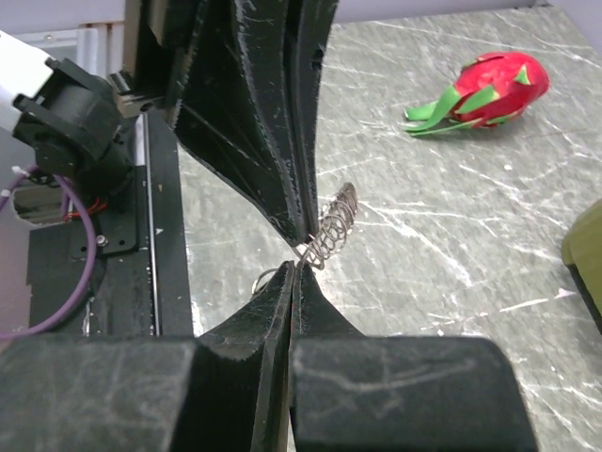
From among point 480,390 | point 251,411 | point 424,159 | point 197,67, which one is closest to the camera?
point 480,390

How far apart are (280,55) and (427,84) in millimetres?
502

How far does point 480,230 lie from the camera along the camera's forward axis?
1.495 ft

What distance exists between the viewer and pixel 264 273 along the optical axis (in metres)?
0.41

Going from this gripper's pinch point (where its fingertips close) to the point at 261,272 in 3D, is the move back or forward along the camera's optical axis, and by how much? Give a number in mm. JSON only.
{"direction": "forward", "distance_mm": 263}

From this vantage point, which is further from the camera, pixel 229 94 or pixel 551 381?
pixel 551 381

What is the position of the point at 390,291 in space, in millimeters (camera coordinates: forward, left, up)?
(413, -92, -75)

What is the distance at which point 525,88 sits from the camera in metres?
0.46

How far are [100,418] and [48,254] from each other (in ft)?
1.50

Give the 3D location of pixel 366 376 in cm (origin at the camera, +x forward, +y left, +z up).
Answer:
(3.2, -0.5, -1.3)

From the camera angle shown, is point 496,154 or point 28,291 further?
point 496,154

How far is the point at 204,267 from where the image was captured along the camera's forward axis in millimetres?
411

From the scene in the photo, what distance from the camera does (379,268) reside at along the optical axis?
16.71 inches

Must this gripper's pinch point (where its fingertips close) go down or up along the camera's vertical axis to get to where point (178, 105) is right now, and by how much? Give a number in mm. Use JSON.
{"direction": "up", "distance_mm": 69}

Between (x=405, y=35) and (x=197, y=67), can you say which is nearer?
(x=197, y=67)

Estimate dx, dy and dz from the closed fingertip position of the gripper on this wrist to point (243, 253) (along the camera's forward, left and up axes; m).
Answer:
(0.272, 0.069, -0.015)

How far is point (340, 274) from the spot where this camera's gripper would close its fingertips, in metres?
0.28

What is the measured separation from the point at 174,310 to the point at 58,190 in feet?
0.68

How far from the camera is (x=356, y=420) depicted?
0.03 meters

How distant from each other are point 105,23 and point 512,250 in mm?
676

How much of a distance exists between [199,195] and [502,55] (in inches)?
16.80

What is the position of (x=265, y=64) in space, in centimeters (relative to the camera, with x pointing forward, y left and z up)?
(12.7, 1.5, 5.5)

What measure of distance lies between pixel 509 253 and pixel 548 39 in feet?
1.46

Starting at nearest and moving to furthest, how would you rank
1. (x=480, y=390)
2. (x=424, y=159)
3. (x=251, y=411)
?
(x=480, y=390) < (x=251, y=411) < (x=424, y=159)

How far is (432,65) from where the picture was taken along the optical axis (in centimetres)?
58.7

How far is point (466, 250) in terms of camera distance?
441mm

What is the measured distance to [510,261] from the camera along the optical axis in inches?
17.29
